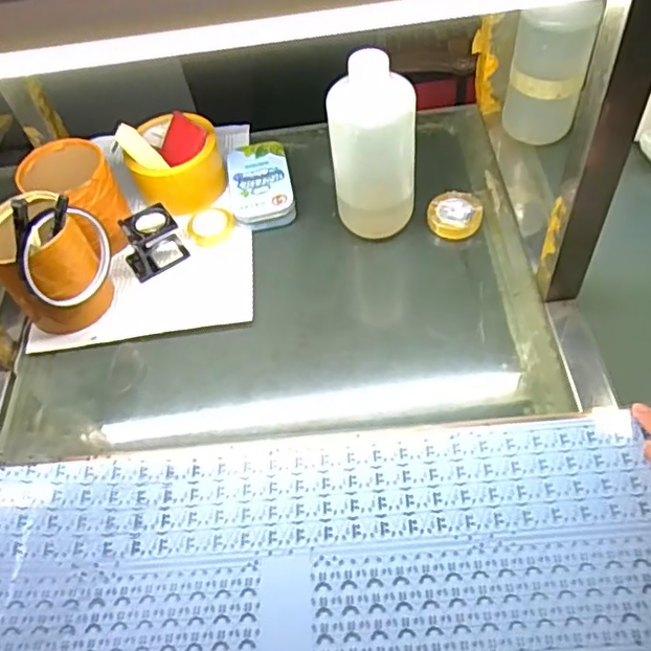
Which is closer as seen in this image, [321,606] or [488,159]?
[321,606]

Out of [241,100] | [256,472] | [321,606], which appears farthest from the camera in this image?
[241,100]

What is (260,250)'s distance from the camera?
24.34 inches

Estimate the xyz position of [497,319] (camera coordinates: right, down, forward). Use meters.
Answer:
(0.151, -0.005, 0.546)

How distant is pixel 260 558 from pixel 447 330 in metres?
0.246

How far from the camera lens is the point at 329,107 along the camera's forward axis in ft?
1.707

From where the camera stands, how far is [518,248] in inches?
23.17

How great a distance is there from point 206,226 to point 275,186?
8.1 centimetres

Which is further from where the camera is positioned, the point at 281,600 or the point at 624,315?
the point at 624,315

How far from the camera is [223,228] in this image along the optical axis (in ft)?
2.069

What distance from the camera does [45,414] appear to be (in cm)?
54.1

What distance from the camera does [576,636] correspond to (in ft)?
1.287

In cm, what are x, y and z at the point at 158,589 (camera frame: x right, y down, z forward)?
(-11.7, 18.5, 43.6)

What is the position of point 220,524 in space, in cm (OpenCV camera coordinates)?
(-7.7, 14.7, 45.7)

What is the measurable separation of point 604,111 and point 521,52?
0.855 feet

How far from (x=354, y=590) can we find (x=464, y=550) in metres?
0.080

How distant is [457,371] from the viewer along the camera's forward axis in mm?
523

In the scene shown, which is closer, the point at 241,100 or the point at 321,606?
the point at 321,606

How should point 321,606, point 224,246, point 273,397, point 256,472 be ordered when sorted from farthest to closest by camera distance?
point 224,246 → point 273,397 → point 256,472 → point 321,606

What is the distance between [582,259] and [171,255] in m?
0.382

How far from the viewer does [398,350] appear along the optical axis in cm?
54.0

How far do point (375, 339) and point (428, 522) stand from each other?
16.8 cm

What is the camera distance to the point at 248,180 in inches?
25.48
